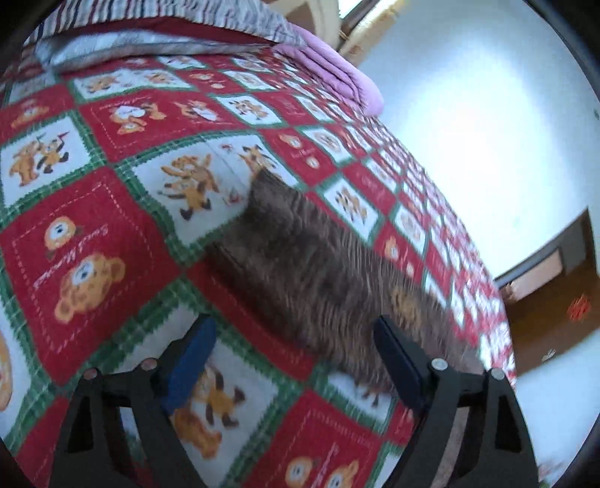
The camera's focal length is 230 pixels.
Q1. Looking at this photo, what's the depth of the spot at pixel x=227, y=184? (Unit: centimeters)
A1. 16.0 cm

